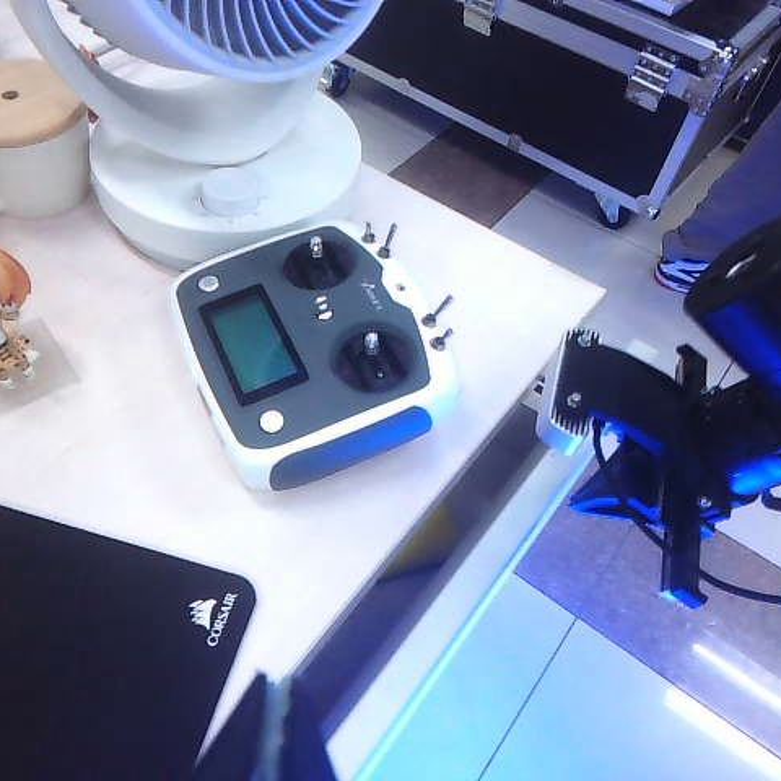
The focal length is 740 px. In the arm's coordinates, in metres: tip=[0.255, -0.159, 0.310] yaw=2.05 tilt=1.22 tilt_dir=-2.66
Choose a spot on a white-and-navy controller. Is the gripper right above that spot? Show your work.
White-and-navy controller: pixel (319, 370)
Spot straight below the gripper: below the image
Gap right in the image ≈ -0.011 m
Gap up in the image ≈ 0.261 m
Image right, in the arm's axes = (cos(yaw), sin(yaw)) = (cos(2.05), sin(2.05)) = (-0.461, 0.887)
Image up, in the arm's axes = (-sin(yaw), cos(yaw)) = (-0.887, -0.461)
Move = gap right × image right + gap up × image up = -0.011 × (-0.461, 0.887) + 0.261 × (-0.887, -0.461) = (-0.226, -0.130) m
Goal = tip + move = (0.255, -0.159) + (-0.226, -0.130) = (0.029, -0.289) m
Length of the move = √((-0.226)² + (-0.130)²) = 0.261 m
Lined up (within 0.02 m)? 0.261 ≥ 0.02, so no
